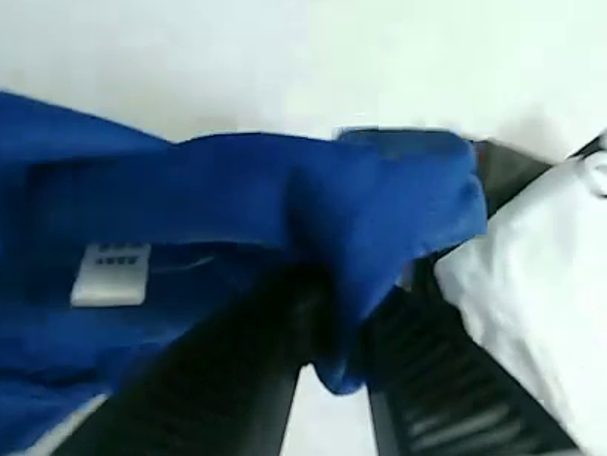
Input: Let me know the depth of the spot at pixel (447,374). Give it in mm. Digits only.
Output: 104
Input: Please tell me the depth of the spot at pixel (317,76) as seen from the camera. Give it in mm. Digits only.
Output: 389
Input: So how far away from us is the spot at pixel (534,387) in this picture in mm? Digits only.
Output: 294
Input: what's the real distance the spot at pixel (205,70) to the spot at pixel (534,387)
Give it in mm. Digits only.
Output: 244
